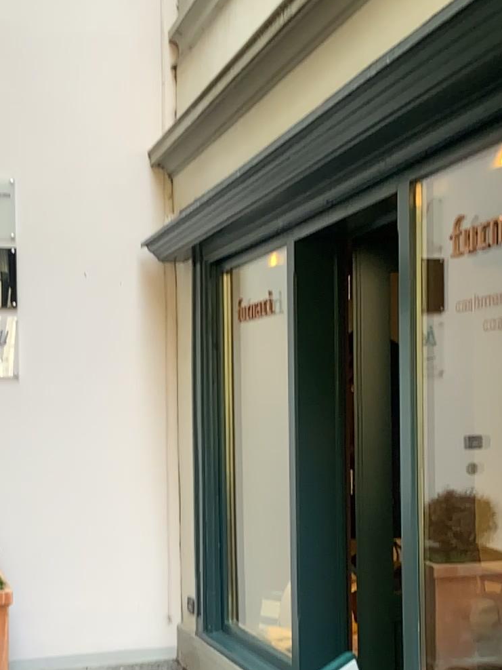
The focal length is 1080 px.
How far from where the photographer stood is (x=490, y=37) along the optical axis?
2.45m

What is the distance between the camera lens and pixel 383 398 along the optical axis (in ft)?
13.8

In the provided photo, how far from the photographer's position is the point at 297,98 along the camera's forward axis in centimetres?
395

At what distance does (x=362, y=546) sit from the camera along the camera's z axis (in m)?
4.26

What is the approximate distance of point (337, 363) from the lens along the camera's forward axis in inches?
168

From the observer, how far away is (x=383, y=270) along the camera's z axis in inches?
169

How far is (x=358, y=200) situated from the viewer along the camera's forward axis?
3620 mm

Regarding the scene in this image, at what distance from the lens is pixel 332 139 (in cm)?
327

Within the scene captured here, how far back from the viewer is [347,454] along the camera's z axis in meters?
4.32
